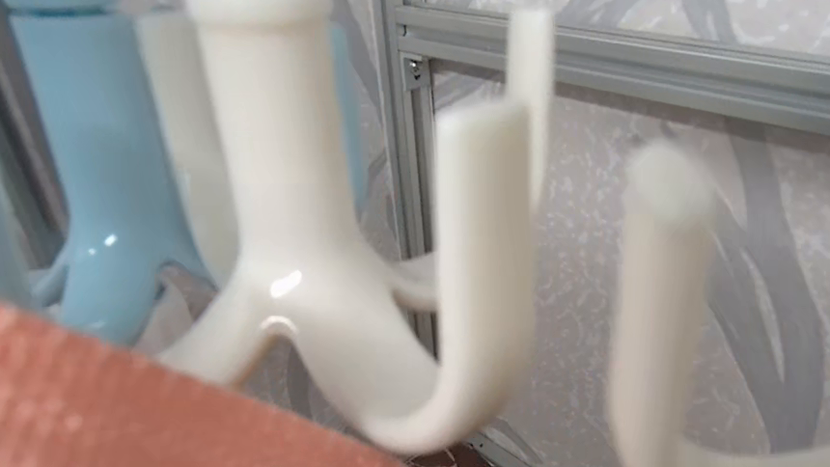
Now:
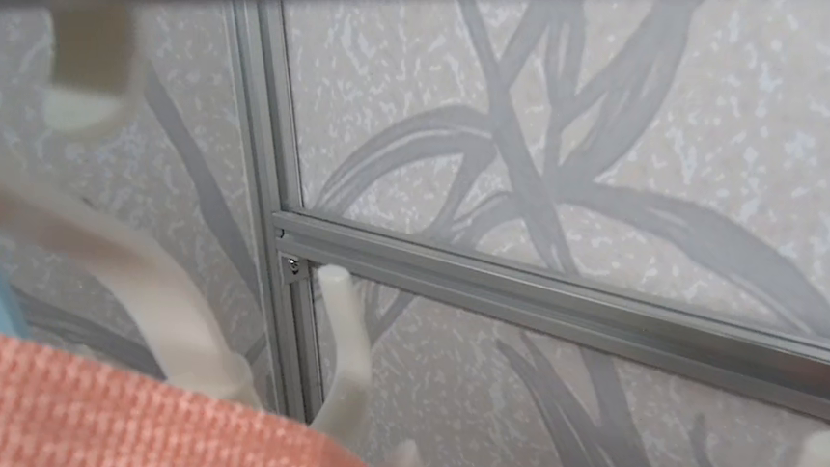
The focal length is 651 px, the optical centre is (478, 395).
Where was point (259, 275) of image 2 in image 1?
[380, 83]
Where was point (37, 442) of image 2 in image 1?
moved
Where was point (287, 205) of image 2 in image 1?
out of view
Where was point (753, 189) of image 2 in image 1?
out of view
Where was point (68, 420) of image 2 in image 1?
moved
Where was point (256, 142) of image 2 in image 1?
out of view
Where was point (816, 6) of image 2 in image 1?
out of view
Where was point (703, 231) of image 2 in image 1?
out of view
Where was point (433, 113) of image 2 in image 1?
out of view
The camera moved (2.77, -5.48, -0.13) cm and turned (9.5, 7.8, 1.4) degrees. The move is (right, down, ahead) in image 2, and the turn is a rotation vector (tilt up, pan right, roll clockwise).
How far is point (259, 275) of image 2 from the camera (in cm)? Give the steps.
Same point in image 1: (380, 83)
Lens distortion: small, but non-square pixels can throw off triangulation
Depth by eye ≈ 58.5 cm
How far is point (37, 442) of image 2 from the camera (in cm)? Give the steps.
Same point in image 1: it moved, so can't triangulate
Depth by eye ≈ 6.5 cm
